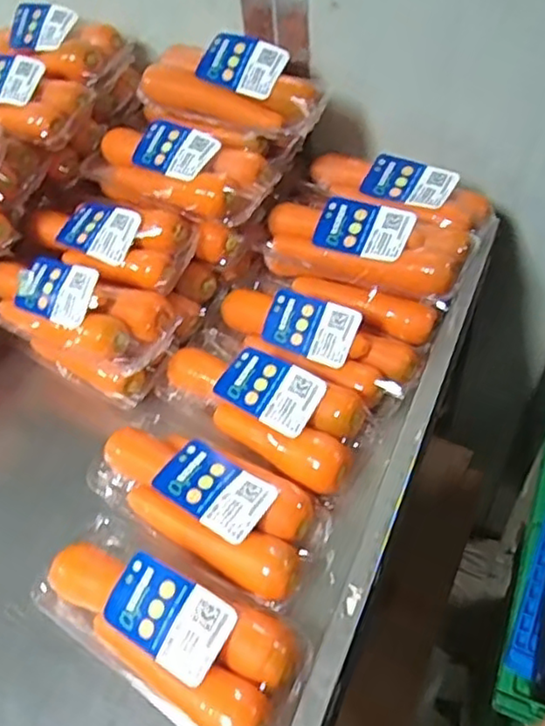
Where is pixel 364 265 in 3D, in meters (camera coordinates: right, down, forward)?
(0.094, -0.100, 0.668)

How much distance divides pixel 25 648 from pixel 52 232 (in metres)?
0.447

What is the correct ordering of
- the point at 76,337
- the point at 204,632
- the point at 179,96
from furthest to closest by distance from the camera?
1. the point at 179,96
2. the point at 76,337
3. the point at 204,632

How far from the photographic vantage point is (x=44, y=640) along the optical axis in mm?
539

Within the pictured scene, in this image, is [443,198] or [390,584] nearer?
[443,198]

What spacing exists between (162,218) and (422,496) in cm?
55.0

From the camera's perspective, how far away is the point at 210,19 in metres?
0.826

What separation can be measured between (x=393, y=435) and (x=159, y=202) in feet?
1.158

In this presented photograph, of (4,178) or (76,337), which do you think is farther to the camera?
(4,178)

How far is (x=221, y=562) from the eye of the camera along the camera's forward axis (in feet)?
1.793

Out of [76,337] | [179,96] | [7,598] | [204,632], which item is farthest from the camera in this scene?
[179,96]

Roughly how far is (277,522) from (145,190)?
397mm

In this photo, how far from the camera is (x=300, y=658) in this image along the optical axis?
1.638 ft

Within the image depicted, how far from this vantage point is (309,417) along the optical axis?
1.946 feet

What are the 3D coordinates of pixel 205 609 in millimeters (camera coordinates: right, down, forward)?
(-50, 184, 493)

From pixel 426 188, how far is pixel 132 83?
1.345ft

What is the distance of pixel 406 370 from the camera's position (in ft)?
2.146

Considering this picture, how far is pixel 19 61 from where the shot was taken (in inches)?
29.97

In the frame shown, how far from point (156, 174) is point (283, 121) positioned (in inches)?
5.88

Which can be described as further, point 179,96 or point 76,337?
point 179,96

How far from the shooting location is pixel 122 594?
1.693 ft

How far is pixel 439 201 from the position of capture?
0.703 m

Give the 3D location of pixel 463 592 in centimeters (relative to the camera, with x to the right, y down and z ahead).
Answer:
(38.0, 45.6, 130.6)
